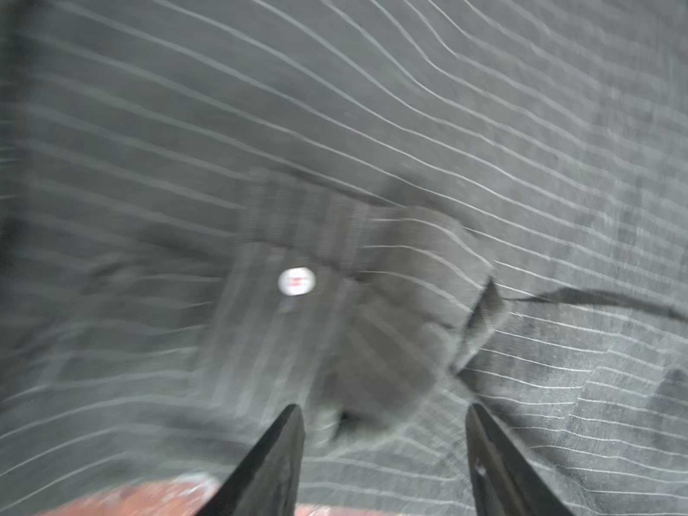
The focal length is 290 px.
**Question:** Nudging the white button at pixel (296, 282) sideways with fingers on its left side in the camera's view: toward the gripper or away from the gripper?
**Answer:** toward the gripper

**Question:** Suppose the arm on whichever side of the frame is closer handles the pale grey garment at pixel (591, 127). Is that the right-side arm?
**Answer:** yes

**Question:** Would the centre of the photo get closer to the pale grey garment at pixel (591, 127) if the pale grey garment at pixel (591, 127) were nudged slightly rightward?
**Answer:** no

